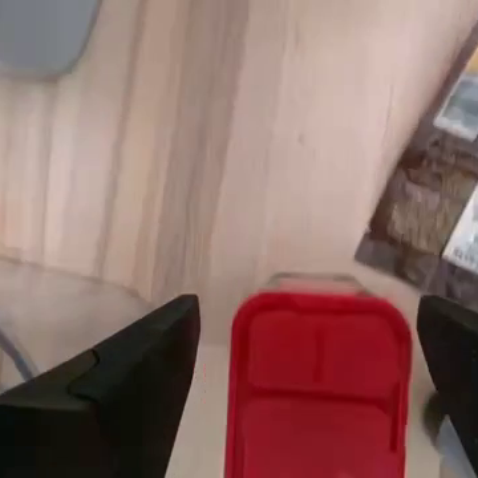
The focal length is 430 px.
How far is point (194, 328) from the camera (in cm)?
10.4
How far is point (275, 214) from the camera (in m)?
0.192
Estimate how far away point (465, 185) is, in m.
0.184
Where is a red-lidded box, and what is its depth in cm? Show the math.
Pixel: (320, 337)
Endpoints: (230, 375), (410, 380)
Apparent span = sqrt((410 - 230)^2 + (380 - 375)^2) = 180 px
Physical span: about 4.4 cm
Depth = focal length * physical span / apparent span = 430 * 4.4 / 180 = 10.5 cm
